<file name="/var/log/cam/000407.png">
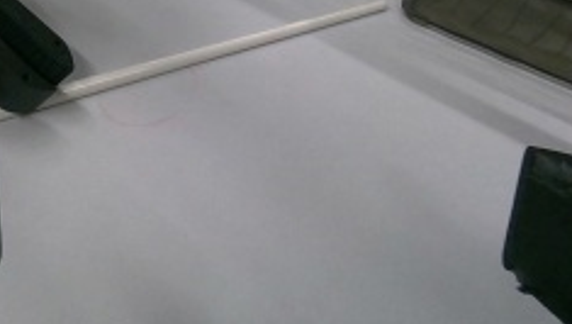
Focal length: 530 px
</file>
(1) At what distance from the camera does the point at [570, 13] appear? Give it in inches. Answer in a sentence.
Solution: The camera is 7.2 inches from the point at [570, 13].
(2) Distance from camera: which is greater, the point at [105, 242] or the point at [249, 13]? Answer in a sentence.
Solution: My answer is the point at [249, 13].
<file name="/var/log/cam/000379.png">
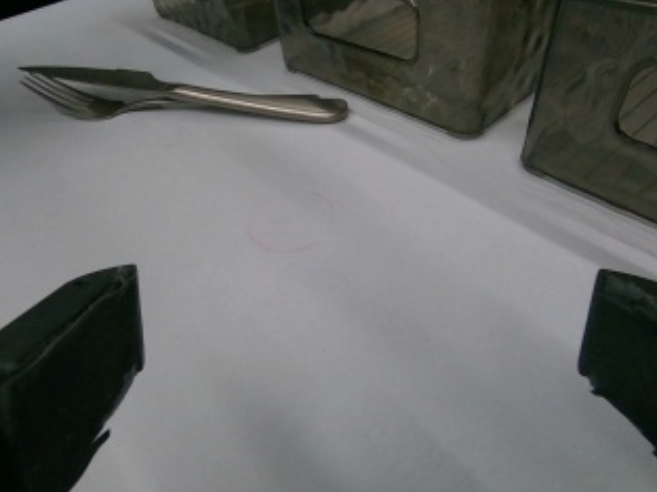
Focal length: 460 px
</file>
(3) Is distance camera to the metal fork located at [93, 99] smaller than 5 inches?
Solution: No
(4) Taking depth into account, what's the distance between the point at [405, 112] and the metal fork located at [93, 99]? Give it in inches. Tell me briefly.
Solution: About 7.9 inches apart.
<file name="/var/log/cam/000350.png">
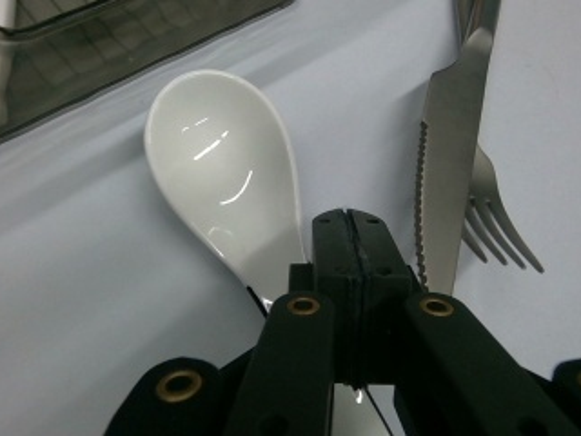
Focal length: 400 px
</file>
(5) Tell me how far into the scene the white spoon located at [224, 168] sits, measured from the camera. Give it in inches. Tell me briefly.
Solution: Around 5.2 inches.
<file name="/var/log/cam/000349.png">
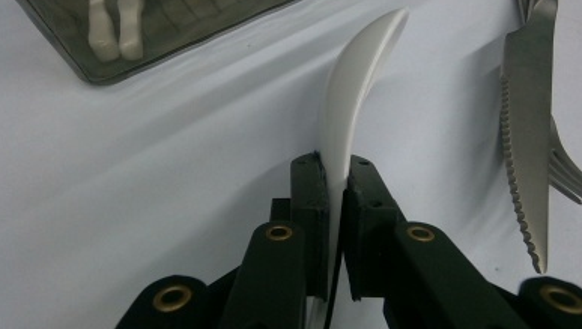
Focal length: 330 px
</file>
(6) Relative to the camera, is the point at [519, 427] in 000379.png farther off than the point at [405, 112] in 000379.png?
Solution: No
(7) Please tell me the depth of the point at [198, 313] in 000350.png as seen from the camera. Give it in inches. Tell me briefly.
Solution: 4.5 inches, roughly.
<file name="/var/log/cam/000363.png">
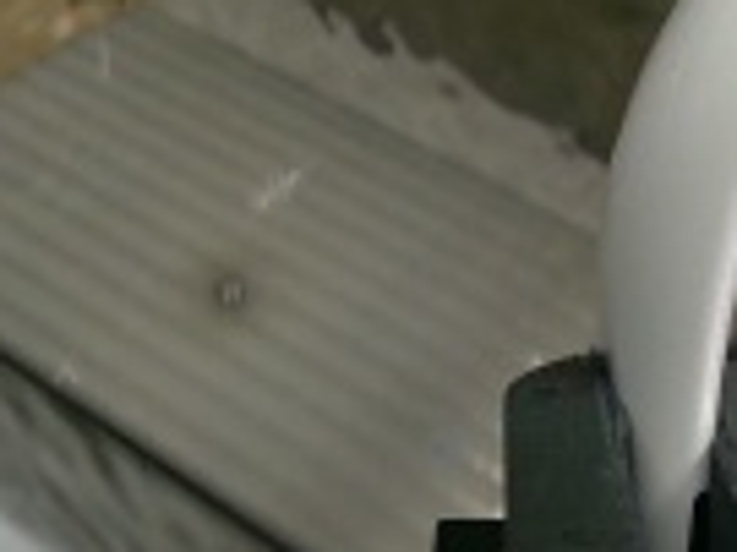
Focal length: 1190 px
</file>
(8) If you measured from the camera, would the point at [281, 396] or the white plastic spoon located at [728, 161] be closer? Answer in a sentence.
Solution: The white plastic spoon located at [728, 161] is closest.
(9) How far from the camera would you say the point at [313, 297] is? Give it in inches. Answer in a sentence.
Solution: The camera is 11.8 inches from the point at [313, 297].
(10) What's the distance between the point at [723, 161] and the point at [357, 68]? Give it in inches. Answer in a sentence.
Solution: I'd say 10.0 inches.
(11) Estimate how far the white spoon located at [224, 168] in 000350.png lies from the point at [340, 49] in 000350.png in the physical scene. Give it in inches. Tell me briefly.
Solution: Around 3.0 inches.
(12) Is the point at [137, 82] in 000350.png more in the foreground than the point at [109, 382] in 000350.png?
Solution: No
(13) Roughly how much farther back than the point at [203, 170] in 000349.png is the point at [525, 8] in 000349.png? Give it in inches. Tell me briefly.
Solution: By about 1.6 inches.
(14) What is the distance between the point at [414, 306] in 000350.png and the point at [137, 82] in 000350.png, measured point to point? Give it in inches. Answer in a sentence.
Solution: My estimate is 5.1 inches.
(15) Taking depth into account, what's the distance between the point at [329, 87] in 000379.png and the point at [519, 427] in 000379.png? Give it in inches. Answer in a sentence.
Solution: My estimate is 8.6 inches.
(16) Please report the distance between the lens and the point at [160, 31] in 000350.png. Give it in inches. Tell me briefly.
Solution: Somewhere near 5.6 inches.
